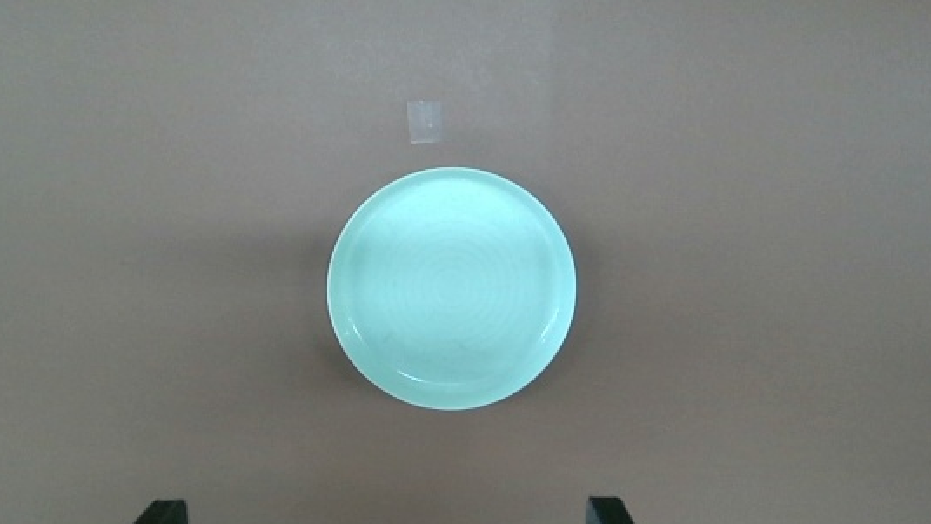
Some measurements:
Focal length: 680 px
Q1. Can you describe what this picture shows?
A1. A round, pale mint-green plate sits on a plain brownish surface, with a small clear patch above it and two dark gripper tips at the bottom edge.

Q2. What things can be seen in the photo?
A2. A mint-green plate, a small translucent patch and two dark gripper tips are in view on a brown surface.

Q3. Moving forward 0.48 metres along where it's aimed, does the hand stay short of the green plate @ (453, 289)? Yes or no?
A3. no

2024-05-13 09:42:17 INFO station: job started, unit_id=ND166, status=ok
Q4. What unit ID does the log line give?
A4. The unit ID in the log line is ND166.

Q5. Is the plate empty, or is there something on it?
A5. It is empty.

Q6. Move the end effector until it points at the green plate @ (453, 289) — how far in each direction, sideways and vertical?
A6. right: 0.027 metres, up: 0.007 metres

